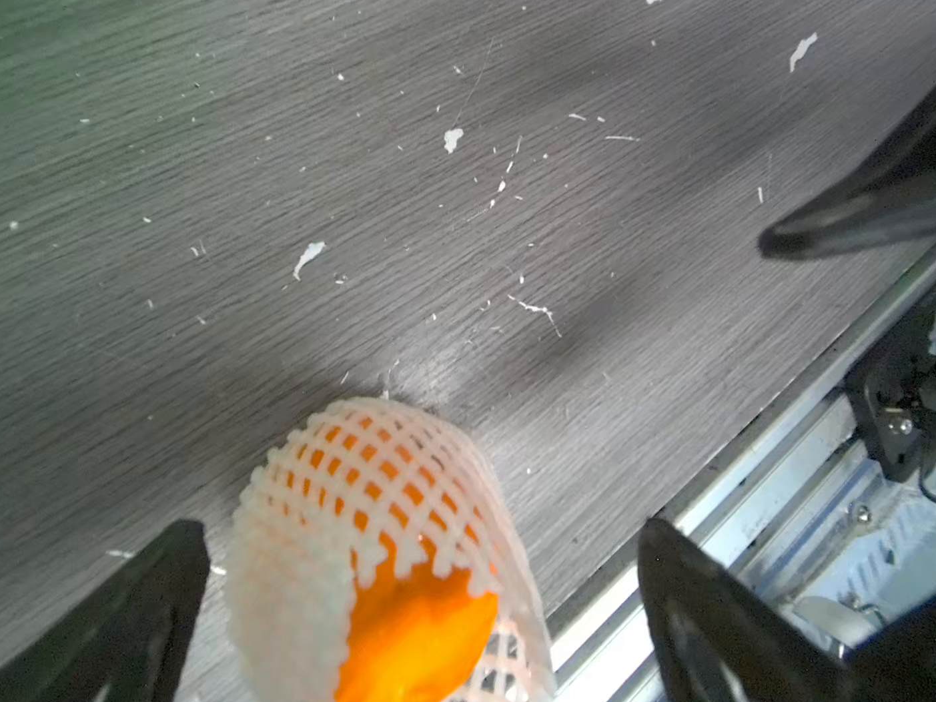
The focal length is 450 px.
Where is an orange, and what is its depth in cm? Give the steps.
Location: (417, 643)
Opposite edges: (350, 629), (481, 655)
Size in the image = sqrt((481 - 350)**2 + (655 - 629)**2) = 134 px
True size ~ 3.2 cm
Depth = focal length * true size / size in the image = 450 * 3.2 / 134 = 10.7 cm
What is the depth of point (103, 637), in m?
0.067
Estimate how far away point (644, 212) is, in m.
0.219
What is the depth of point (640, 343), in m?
0.216
